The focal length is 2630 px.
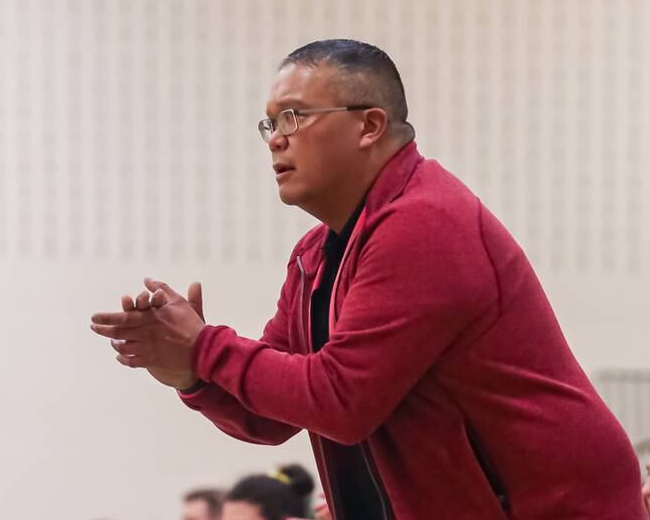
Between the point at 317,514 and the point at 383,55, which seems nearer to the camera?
the point at 383,55

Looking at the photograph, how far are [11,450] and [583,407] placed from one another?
50.2ft

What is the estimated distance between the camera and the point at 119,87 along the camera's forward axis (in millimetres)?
20304

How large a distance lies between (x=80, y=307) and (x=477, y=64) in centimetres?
365

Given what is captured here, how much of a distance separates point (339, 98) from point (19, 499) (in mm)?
14952

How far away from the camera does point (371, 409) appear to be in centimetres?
424

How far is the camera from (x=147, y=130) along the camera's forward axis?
20.3 metres

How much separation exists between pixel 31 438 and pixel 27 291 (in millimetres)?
1143

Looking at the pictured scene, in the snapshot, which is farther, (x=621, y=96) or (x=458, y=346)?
(x=621, y=96)

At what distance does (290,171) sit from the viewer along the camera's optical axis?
4.70 meters

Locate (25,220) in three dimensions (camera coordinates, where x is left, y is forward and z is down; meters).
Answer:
(2.28, 20.03, -0.30)

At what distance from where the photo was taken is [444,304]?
426cm

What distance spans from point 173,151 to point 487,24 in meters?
2.65

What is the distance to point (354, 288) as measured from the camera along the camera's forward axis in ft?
14.3

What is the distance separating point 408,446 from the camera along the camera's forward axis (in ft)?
14.5

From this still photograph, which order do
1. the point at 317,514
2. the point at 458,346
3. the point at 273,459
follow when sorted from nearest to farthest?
the point at 458,346, the point at 317,514, the point at 273,459

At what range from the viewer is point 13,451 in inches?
764

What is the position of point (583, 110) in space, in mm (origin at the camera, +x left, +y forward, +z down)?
(-2017, 20482, -1170)

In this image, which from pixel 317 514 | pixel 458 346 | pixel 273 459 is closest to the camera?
pixel 458 346

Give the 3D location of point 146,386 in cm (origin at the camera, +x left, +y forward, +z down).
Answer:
(134, 1969, 94)

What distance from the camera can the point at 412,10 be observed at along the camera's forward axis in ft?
67.4

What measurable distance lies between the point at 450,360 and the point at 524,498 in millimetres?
261

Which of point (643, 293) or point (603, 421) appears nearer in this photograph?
point (603, 421)
